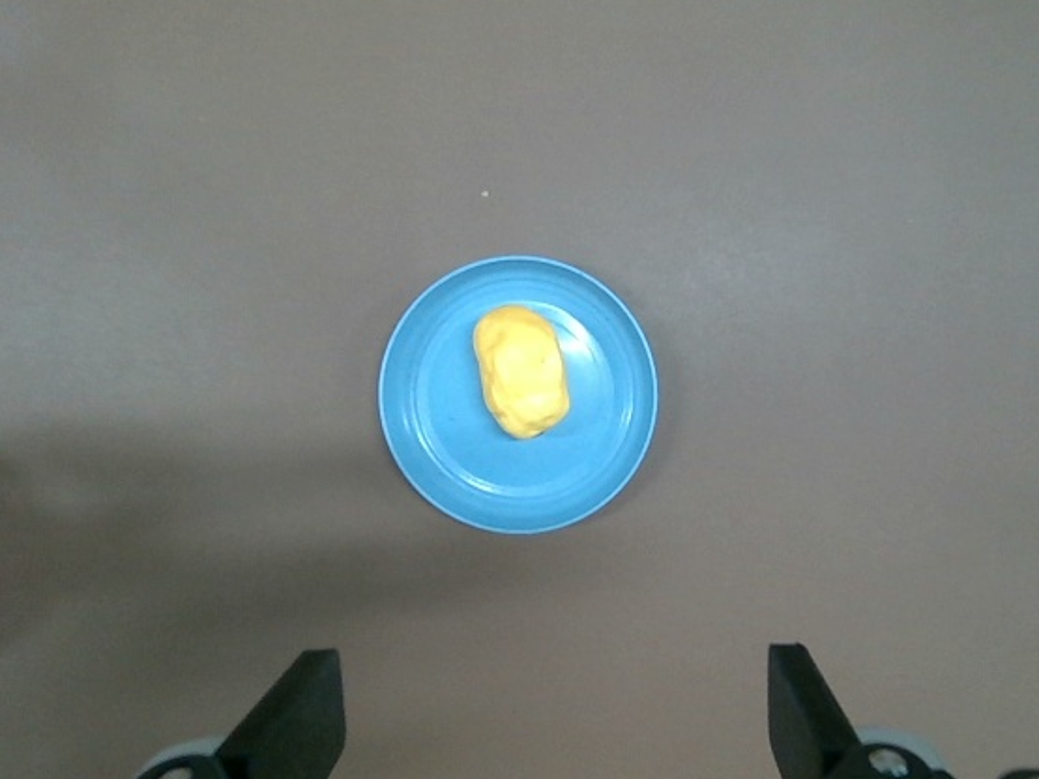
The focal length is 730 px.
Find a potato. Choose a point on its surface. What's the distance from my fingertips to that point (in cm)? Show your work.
Where the fingertips would meet: at (555, 660), depth ≈ 16.4 cm
Potato: at (523, 369), depth ≈ 48.2 cm
Forward = object depth - fingertip depth = 48.2 - 16.4 = 31.8 cm
Right of the fingertips ≈ -4.2 cm
Down from the fingertips ≈ -7.7 cm
Distance = √(forward² + right² + down²) = √(31.8² + (-4.2)² + (-7.7)²) = 33.0 cm
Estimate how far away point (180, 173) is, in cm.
52.1
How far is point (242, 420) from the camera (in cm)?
53.3
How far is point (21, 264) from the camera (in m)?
0.522
